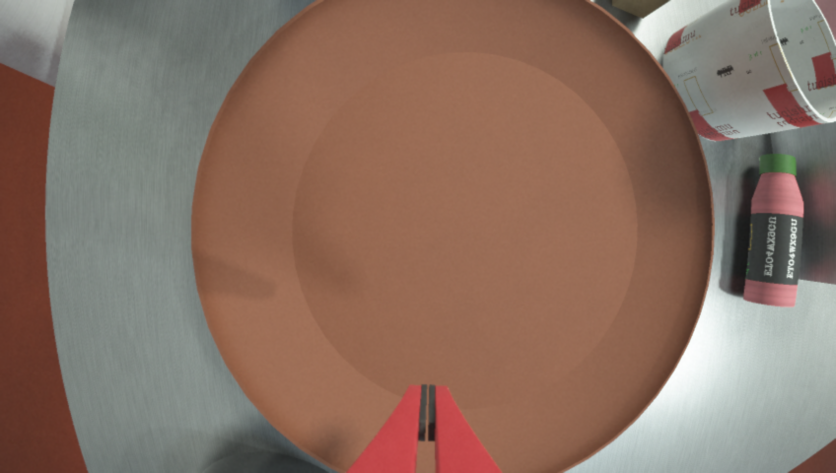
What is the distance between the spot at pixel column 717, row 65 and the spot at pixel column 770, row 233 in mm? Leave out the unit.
121
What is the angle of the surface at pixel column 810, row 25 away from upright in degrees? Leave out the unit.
0
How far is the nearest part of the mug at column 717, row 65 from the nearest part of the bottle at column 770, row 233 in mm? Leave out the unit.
22
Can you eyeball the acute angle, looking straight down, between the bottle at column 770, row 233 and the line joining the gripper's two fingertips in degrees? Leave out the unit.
86
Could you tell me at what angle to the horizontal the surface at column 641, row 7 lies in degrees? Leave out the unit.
90
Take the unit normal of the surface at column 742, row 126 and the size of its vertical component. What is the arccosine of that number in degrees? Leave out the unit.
89
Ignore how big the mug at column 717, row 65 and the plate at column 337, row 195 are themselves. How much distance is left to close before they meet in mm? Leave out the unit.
19
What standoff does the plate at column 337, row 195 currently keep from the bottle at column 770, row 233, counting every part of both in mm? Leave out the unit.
62
